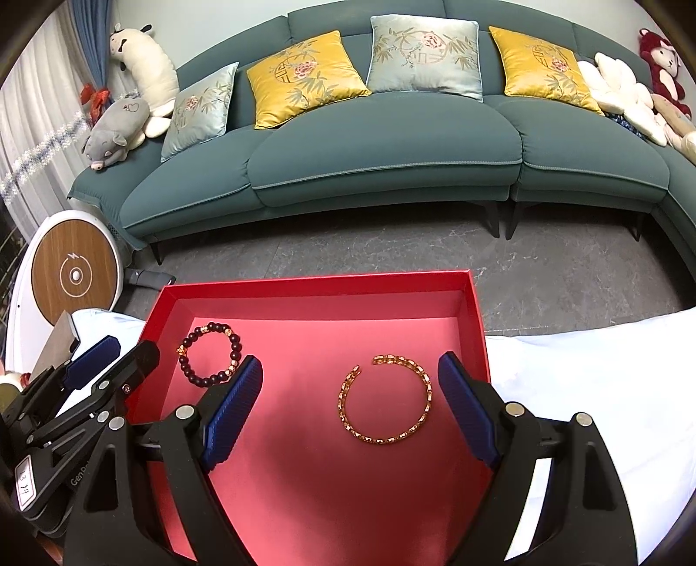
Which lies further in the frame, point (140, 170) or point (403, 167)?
point (140, 170)

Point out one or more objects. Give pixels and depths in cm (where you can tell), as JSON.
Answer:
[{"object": "white cloth", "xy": [587, 383]}, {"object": "red tray", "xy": [313, 280], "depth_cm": 17.5}, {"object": "open gold chain bangle", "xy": [385, 399]}, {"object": "dark bead bracelet", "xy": [210, 361]}]

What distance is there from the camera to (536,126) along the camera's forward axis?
469 millimetres

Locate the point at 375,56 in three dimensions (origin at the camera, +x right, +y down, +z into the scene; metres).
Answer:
(0.100, -0.830, 0.723)

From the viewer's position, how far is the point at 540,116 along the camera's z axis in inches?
18.96

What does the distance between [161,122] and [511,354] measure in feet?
4.95

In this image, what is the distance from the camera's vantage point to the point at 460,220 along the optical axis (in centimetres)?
83.8

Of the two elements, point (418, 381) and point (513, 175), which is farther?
point (513, 175)

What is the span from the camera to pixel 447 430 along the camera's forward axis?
0.441ft

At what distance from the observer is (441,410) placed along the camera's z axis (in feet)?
0.47

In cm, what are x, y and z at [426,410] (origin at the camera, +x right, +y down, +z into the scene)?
(4.7, 7.7, 14.4)

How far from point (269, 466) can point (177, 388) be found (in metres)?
0.11

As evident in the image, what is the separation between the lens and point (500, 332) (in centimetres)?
55.4

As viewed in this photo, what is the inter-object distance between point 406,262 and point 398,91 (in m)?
0.61

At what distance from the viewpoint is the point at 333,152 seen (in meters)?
0.57

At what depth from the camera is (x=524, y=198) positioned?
0.60m

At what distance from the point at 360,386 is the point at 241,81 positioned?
1.26 meters
